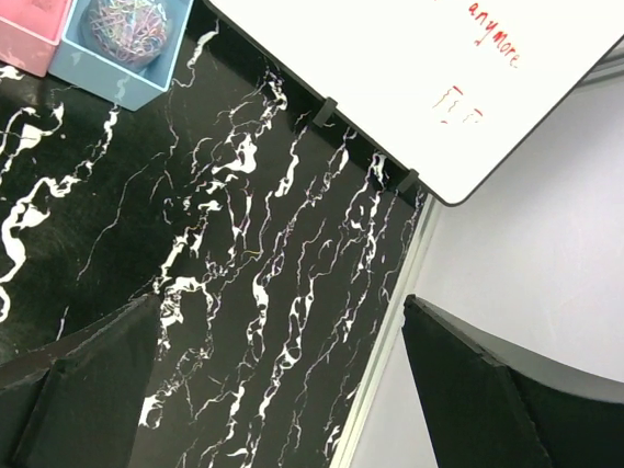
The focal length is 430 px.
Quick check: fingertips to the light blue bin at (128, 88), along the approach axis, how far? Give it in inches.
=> That'd be 8.7 inches.
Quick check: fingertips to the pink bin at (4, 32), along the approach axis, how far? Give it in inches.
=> That'd be 7.9 inches.
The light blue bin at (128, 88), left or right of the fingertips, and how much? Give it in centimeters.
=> Approximately 11.4 centimeters to the left.
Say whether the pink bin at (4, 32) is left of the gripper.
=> yes
